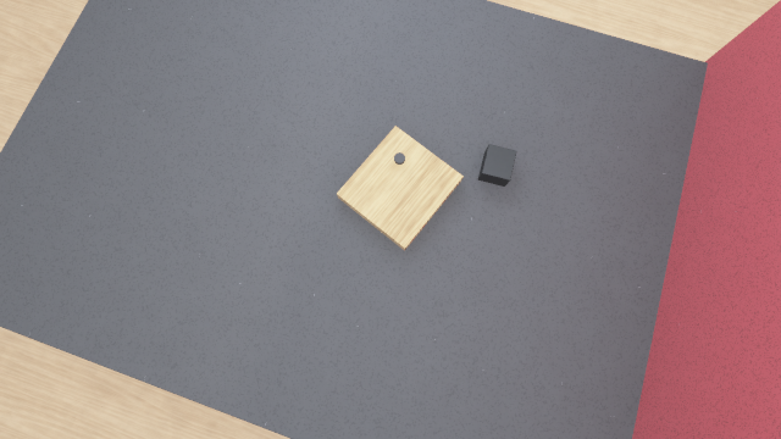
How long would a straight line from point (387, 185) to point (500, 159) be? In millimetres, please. roughly 236 mm
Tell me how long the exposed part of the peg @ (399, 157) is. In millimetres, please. roughly 11 mm
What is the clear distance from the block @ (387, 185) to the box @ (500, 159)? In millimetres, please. roughly 35 mm
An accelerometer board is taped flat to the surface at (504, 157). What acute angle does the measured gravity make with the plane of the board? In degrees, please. roughly 90°
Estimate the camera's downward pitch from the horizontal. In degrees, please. roughly 77°
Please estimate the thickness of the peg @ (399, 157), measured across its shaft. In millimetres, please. roughly 23 mm
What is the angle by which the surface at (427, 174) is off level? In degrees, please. roughly 0°
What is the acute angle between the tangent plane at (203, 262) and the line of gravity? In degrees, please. roughly 90°
